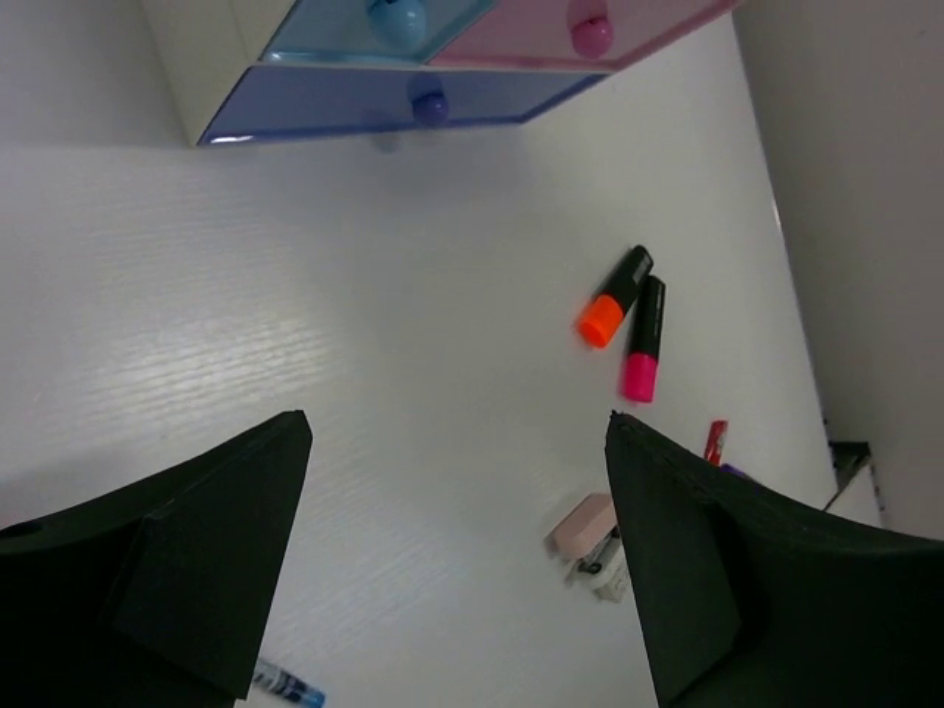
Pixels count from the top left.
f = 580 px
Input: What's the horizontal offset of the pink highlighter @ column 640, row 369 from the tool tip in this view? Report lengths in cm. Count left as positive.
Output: -13.3
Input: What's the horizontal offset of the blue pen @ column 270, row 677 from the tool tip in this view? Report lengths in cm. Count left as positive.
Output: 8.4
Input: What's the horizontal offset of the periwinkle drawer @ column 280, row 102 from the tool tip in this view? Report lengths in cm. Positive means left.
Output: 7.4
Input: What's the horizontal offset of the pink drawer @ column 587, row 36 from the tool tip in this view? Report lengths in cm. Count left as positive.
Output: -5.8
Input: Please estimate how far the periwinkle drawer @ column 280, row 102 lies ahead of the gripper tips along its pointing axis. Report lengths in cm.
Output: 15.5
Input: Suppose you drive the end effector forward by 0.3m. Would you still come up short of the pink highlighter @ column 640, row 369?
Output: No
